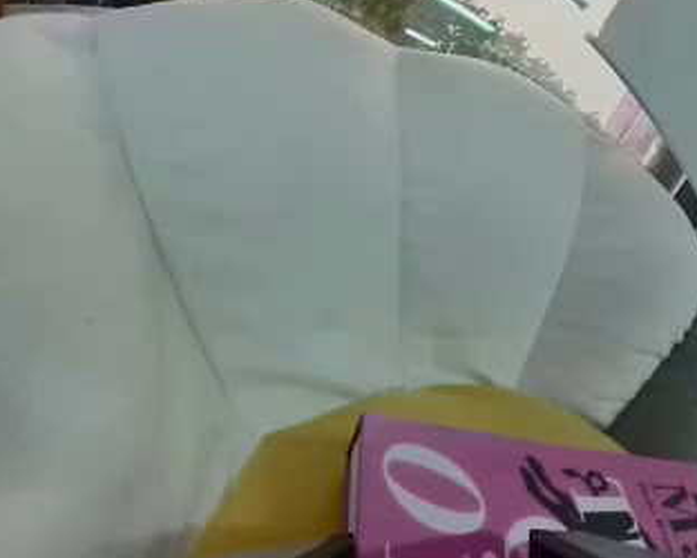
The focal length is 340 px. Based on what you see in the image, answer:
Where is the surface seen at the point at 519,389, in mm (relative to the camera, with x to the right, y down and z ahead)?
(164, 104, 286)

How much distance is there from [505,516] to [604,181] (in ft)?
1.275

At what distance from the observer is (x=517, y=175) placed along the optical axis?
31.1cm

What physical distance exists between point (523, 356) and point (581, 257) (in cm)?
12.2

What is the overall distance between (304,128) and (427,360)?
0.197 m

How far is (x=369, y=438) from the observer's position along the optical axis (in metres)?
0.103

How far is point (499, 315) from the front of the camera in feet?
0.950

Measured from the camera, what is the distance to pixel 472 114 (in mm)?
311

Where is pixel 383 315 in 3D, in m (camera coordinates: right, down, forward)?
(0.026, 0.028, 0.263)

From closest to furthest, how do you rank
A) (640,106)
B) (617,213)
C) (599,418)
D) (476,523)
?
(476,523)
(599,418)
(617,213)
(640,106)

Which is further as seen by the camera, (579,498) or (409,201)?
(409,201)

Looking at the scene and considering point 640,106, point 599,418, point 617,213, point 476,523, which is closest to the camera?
point 476,523

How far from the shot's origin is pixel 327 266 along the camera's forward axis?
0.243 metres

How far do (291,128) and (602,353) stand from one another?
33.3 centimetres

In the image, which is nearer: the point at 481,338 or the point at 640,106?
the point at 481,338

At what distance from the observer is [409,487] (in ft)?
0.292

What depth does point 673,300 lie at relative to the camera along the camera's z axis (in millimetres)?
267

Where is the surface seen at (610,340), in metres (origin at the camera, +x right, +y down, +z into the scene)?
(0.260, 0.050, 0.269)

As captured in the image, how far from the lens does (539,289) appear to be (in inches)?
11.63

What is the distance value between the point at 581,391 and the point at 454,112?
0.983ft

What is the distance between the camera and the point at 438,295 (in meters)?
0.280

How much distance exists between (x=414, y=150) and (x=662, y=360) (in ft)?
1.104
